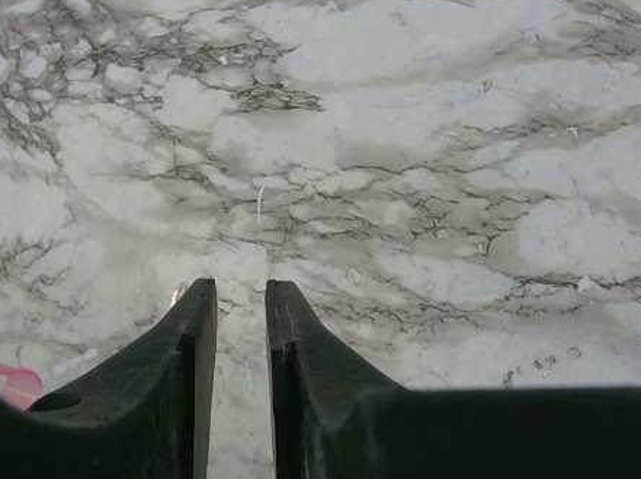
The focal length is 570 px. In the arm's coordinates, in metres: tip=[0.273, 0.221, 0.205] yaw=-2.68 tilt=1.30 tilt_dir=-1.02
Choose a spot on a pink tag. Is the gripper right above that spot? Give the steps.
Pink tag: at (23, 385)
Spot straight below the gripper: (353, 382)
Error right in the image ≈ -0.219 m
Error up in the image ≈ 0.007 m
Image right, in the arm's axes = (cos(yaw), sin(yaw)) = (cos(-2.68), sin(-2.68)) = (-0.895, -0.445)
Image up, in the arm's axes = (-sin(yaw), cos(yaw)) = (0.445, -0.895)
Move = error right × image right + error up × image up = -0.219 × (-0.895, -0.445) + 0.007 × (0.445, -0.895) = (0.199, 0.091) m
Goal = tip + move = (0.273, 0.221) + (0.199, 0.091) = (0.472, 0.312) m
Distance to move = √(0.199² + 0.091²) = 0.219 m
Lined up (within 0.02 m)? 0.219 ≥ 0.02, so no
